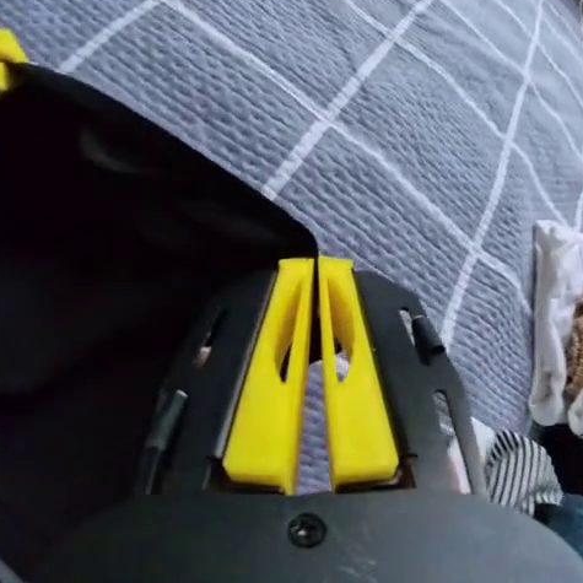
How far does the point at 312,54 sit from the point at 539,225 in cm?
28.3

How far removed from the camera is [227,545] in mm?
47

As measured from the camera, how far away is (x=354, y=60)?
0.815 feet

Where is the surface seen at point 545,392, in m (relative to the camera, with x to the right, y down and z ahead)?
(0.252, 0.107, 0.279)

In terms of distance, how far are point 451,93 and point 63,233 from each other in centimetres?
34.7

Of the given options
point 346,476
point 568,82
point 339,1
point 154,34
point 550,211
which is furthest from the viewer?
point 568,82

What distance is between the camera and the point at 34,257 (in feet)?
0.54

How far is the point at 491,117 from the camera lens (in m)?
0.29

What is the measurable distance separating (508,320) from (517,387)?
0.07m

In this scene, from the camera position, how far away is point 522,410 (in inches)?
11.02

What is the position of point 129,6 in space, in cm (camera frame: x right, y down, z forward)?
(-12.9, -20.6, 18.6)

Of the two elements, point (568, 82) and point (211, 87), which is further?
point (568, 82)

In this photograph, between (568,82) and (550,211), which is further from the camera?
(568,82)

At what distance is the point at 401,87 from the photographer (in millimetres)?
259

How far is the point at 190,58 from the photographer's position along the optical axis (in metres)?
0.20

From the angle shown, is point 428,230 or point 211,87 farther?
point 428,230

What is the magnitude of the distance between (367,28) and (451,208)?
18.9cm

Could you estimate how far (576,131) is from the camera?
369 millimetres

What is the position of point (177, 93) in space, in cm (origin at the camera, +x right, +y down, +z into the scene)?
(-8.0, -12.9, 20.0)

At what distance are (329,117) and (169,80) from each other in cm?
11.8

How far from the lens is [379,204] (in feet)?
0.78

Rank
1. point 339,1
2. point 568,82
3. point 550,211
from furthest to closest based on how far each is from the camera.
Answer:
point 568,82 > point 550,211 > point 339,1

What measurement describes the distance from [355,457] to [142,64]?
254 millimetres
